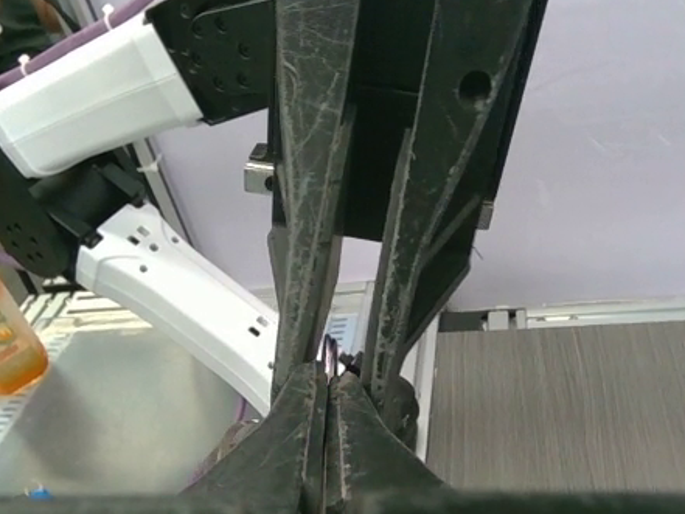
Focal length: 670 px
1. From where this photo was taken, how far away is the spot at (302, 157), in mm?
156 mm.
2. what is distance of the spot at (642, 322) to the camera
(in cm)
65.5 cm.
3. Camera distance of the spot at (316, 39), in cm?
15.7 cm.
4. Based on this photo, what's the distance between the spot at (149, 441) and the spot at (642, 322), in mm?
503 mm.
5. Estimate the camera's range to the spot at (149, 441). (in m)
0.663 m.
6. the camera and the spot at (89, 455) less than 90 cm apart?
Yes.
